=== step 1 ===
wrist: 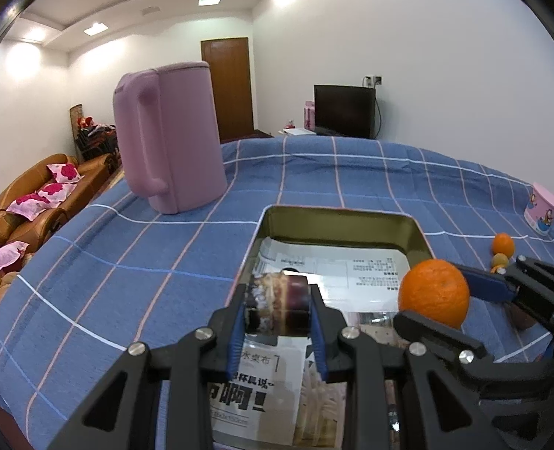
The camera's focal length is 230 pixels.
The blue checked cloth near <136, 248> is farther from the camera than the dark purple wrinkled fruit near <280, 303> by 14 cm.
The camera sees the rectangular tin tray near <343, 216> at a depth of 21 cm.
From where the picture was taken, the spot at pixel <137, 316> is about 16 cm away.
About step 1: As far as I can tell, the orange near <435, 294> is 9 cm from the camera.
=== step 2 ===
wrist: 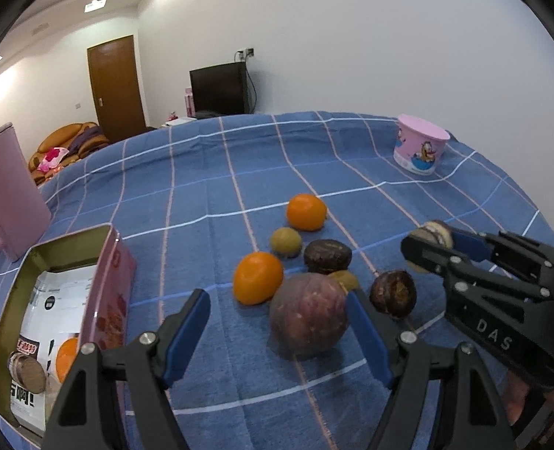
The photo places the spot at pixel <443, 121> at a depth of 71 cm.
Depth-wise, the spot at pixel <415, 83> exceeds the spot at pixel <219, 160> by 38 cm.
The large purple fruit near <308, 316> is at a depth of 11 cm.
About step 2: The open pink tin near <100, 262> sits 13 cm from the camera.
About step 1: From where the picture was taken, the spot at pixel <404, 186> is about 34 cm away.
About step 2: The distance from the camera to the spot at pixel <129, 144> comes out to 31 cm.
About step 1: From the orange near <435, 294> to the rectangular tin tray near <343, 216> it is 13 cm.
